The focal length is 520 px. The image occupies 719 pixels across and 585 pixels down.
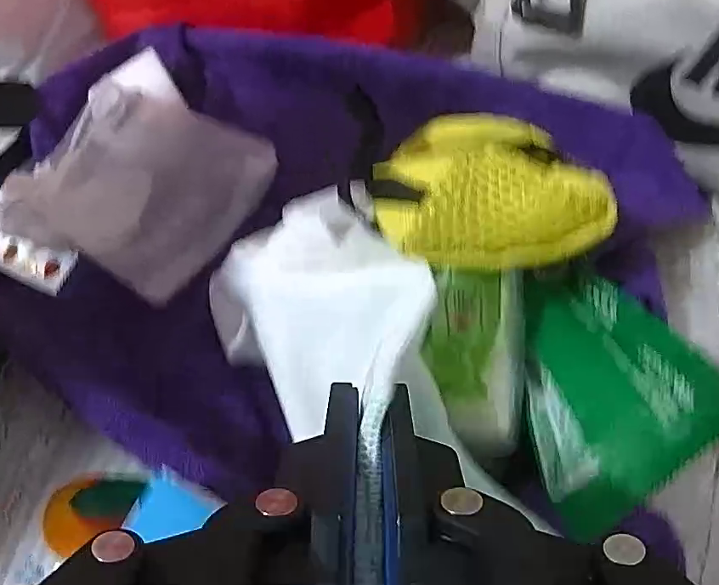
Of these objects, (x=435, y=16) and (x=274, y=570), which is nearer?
(x=274, y=570)

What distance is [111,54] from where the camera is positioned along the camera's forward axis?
11.62 inches

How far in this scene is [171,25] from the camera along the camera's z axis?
0.293 metres

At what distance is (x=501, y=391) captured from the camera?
0.136 m

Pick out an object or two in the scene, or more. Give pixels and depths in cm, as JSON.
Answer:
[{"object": "white glove", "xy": [332, 307], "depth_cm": 12.8}]

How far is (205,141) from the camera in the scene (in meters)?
0.236

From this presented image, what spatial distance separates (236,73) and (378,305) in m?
0.225

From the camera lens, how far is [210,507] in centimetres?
10.9

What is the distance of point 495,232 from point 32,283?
0.224 meters

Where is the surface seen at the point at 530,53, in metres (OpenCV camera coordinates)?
(0.078, -0.108, 0.212)

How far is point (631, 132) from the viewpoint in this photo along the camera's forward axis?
19.6 centimetres

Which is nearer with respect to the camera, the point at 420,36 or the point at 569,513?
the point at 569,513

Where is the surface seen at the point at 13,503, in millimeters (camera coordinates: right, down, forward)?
(-143, 89, 169)

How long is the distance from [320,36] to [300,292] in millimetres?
207

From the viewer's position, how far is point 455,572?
69 mm

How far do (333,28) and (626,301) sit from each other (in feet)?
0.734

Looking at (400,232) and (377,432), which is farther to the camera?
(400,232)

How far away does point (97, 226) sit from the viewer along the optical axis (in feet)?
0.706
